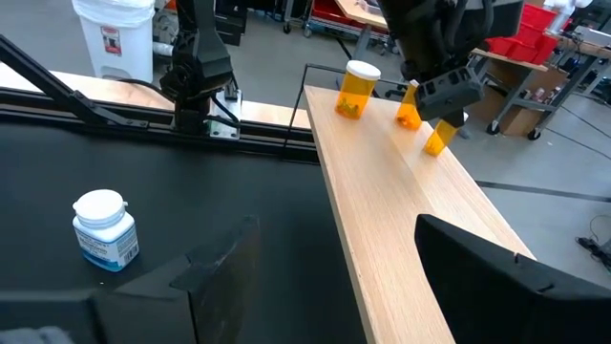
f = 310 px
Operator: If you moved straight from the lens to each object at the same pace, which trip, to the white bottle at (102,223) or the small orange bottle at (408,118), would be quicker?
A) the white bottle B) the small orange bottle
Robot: A
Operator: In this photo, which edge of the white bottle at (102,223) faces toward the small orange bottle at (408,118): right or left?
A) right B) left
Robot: A
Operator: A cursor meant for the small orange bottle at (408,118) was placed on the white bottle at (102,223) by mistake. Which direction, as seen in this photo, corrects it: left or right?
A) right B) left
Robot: A
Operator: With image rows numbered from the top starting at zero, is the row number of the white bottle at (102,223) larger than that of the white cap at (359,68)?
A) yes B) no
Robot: A
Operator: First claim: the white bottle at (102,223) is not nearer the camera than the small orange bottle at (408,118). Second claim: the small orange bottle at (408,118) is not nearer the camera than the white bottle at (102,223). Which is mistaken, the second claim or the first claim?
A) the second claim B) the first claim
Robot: B
